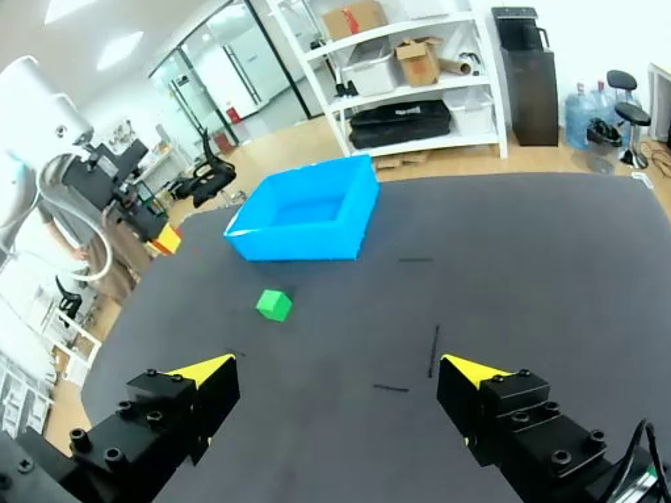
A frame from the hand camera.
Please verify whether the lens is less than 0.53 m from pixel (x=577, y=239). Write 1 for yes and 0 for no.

1

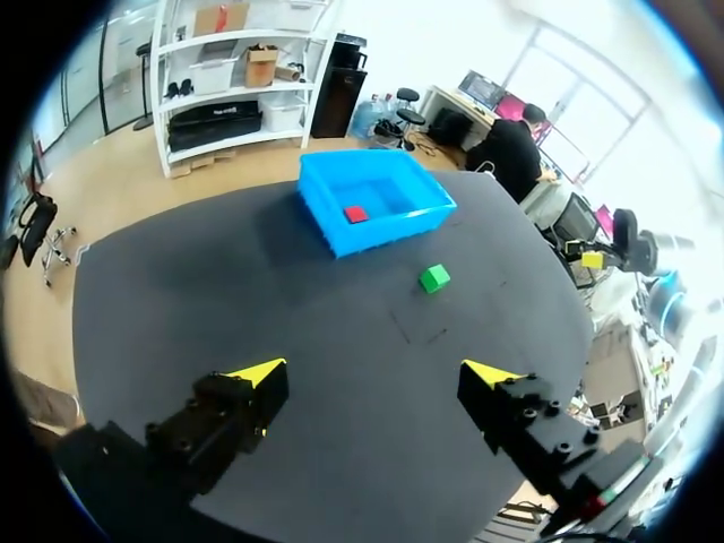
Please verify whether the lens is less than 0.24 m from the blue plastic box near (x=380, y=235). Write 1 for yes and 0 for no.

0

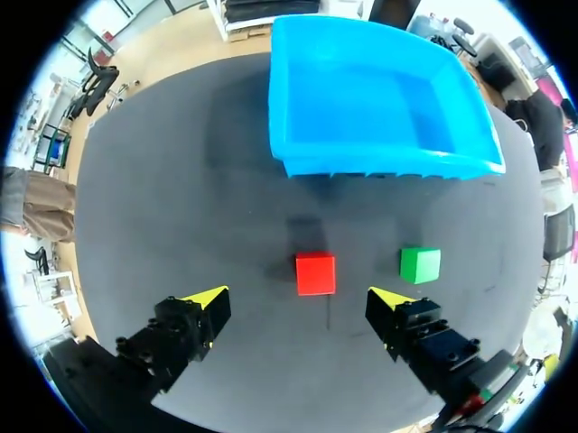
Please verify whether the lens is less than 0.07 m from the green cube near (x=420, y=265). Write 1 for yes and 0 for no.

0

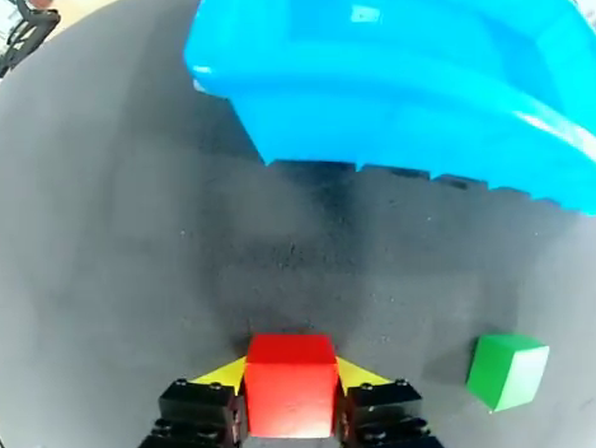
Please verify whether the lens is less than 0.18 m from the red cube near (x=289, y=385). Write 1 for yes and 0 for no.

1

